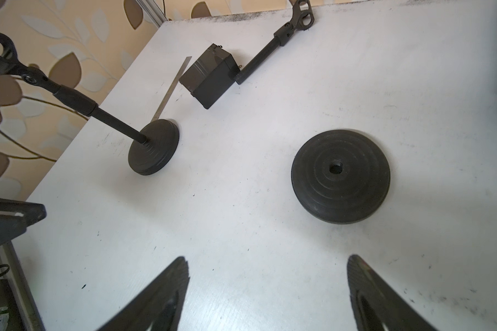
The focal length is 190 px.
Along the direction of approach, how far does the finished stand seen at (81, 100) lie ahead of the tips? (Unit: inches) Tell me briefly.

It's 8.4 in.

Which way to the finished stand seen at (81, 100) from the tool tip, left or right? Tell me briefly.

From what I can see, left.

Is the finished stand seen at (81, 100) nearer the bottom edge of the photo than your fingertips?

No.

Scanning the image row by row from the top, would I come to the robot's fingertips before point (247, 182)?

No.

